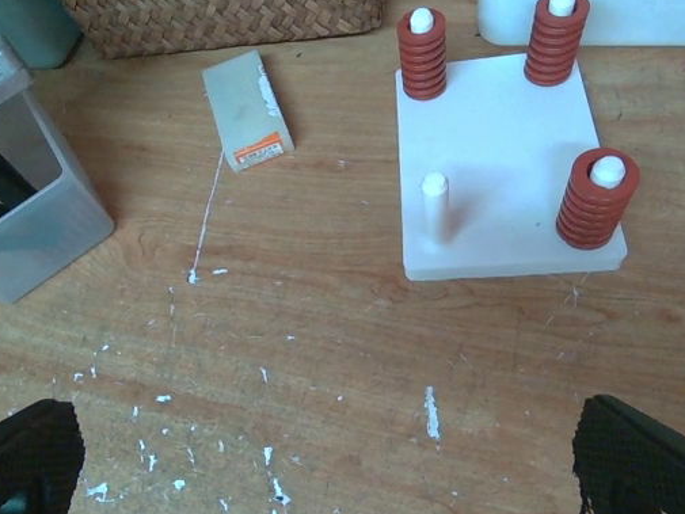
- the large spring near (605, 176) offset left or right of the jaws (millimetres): right by 127
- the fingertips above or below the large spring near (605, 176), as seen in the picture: below
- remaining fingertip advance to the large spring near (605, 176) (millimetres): 162
